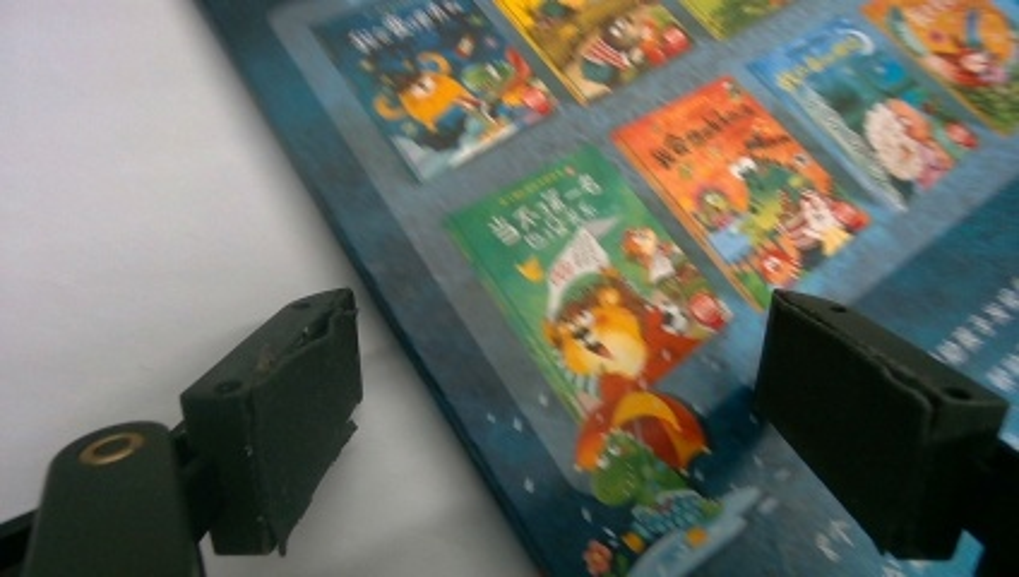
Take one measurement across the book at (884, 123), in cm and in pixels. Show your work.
Physical span: about 5.6 cm
Edge pixels: (800, 40), (940, 179)
Span in the image = sqrt((940 - 800)^2 + (179 - 40)^2) = 197 px
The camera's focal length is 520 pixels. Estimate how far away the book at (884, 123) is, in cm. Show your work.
Depth = focal length * physical span / span in the image = 520 * 5.6 / 197 = 14.8 cm
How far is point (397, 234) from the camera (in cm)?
10.8
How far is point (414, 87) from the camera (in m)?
0.128
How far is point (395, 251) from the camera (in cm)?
10.6
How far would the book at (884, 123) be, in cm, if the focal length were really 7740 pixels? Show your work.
Depth = focal length * physical span / span in the image = 7740 * 5.6 / 197 = 220.0 cm
